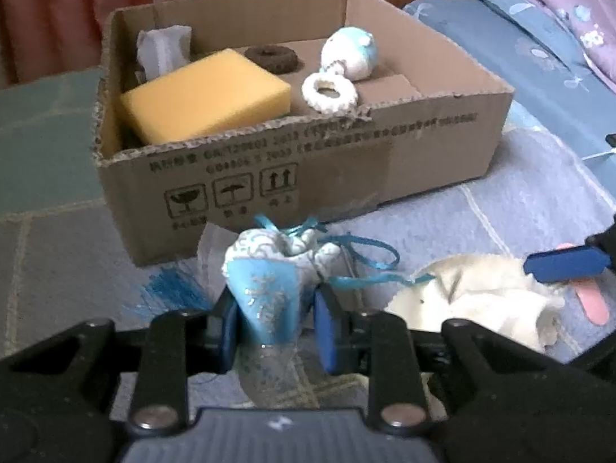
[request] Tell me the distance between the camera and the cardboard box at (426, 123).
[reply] Approximately 8.9 inches
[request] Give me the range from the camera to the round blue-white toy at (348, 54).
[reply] Approximately 12.8 inches
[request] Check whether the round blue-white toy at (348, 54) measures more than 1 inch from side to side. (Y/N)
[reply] Y
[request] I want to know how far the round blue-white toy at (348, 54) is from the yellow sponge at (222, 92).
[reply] Approximately 4.6 inches
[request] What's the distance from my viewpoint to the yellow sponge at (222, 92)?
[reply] Approximately 10.8 inches
